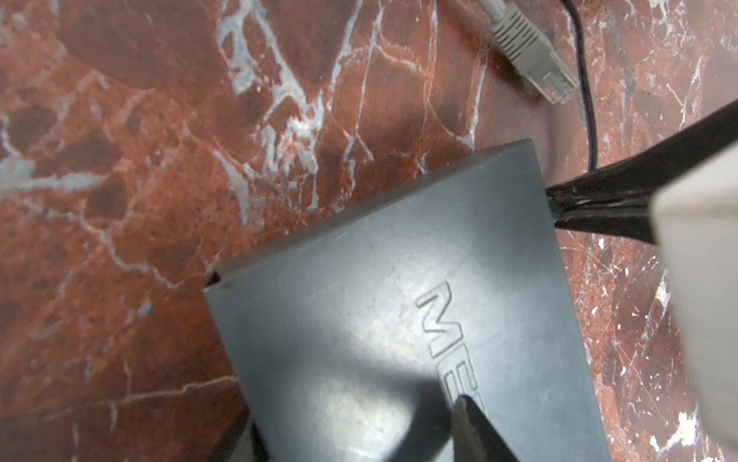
- grey network connector pixel: (533, 56)
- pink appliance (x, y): not in frame
